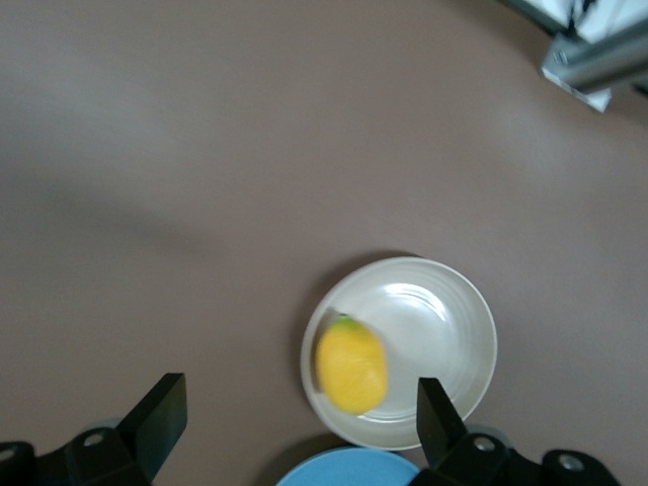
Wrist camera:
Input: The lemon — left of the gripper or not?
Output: No
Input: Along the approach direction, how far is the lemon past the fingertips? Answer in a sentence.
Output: The forward offset of the lemon from the gripper's fingertips along the tool axis is 0.175m.
